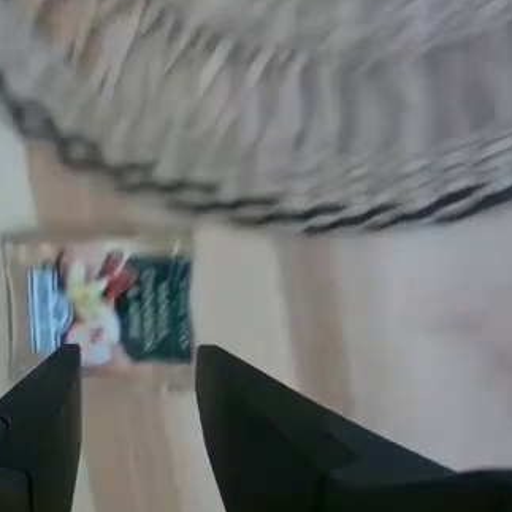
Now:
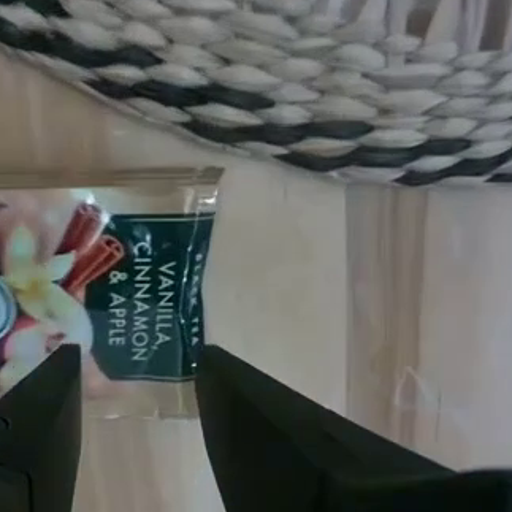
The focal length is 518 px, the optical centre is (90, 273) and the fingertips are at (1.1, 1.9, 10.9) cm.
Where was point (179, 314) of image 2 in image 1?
[171, 318]
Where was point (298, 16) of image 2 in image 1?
[229, 141]
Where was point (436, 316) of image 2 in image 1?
[351, 319]
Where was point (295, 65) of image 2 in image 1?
[228, 168]
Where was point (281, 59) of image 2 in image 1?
[220, 165]
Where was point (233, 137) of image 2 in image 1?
[197, 210]
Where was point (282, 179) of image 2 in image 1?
[231, 232]
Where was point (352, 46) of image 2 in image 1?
[261, 155]
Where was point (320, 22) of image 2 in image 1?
[242, 143]
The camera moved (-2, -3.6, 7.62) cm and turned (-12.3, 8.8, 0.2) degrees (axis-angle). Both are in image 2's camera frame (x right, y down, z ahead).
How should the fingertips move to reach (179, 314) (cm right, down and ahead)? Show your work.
Match in image 1: (171, 318)
Lens distortion: small
Corrected for the turn = (171, 318) rotated by (12.3, -8.8, -0.2) degrees = (91, 206)
Parallax in y = 206 - 314 = -108 px
Pixels from centre = 206 - 273 = -67 px
Depth = (focal length · move down - pixels from centre · move ahead) / parallax = (518 · (-3.6) - (-67) · 7.62) / (-108) = (-1864.8 - (-510.54)) / (-108) = -1354.26 / (-108) = 12.5 cm
Right of the camera = (x - centre x) · depth / focal length = (179 - 90) · 12.5 / 518 = 2.1 cm
Down from the camera = (y - centre y) · depth / focal length = (314 - 273) · 12.5 / 518 = 1.0 cm
From the fingertips = (right, down, depth) - fingertips = (2.1, 1.0, 12.5) - (1.1, 1.9, 10.9) = (1.0, -0.9, 1.6) cm
Would the fingertips close on that exact spot? no
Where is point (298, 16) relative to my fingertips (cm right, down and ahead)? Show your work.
Match in image 1: (229, 141)
Lens distortion: small
Corrected for the turn = (229, 141) rotated by (12.3, -8.8, -0.2) degrees = (153, 19)
Parallax in x = 153 - 298 = -145 px
Pixels from centre = 153 - 90 = 63 px
Depth = (focal length · move right - pixels from centre · move ahead) / parallax = (518 · (-2) - 63 · 7.62) / (-145) = (-1036 - 480.06) / (-145) = -1516.06 / (-145) = 10.5 cm
Right of the camera = (x - centre x) · depth / focal length = (298 - 90) · 10.5 / 518 = 4.2 cm
Down from the camera = (y - centre y) · depth / focal length = (16 - 273) · 10.5 / 518 = -5.2 cm
From the fingertips = (right, down, depth) - fingertips = (4.2, -5.2, 10.5) - (1.1, 1.9, 10.9) = (3.1, -7.1, -0.4) cm
Would the fingertips close on that exact spot? no
